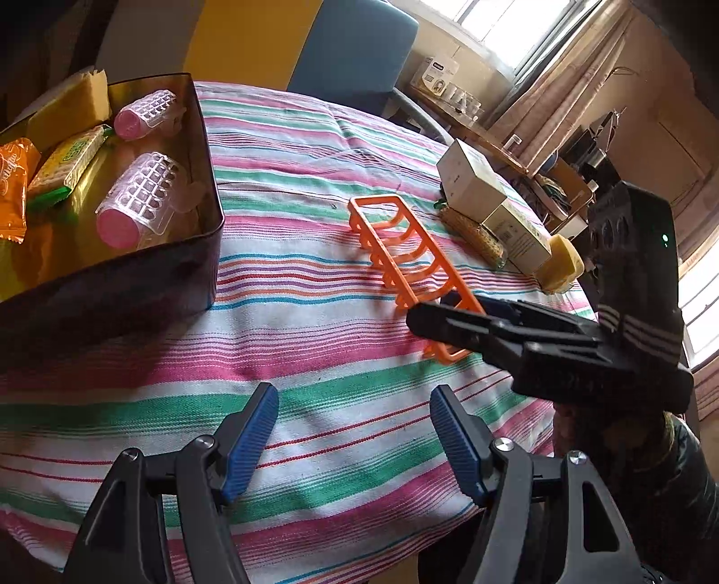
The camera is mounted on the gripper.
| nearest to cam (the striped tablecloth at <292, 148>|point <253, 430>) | point <253, 430> |
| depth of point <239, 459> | 7.2 cm |
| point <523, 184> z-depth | 138.0 cm |
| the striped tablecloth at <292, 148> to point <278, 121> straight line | 7.5 cm |
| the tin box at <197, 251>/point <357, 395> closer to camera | the tin box at <197, 251> |
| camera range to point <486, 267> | 27.0 cm |
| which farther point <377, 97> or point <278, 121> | point <377, 97> |
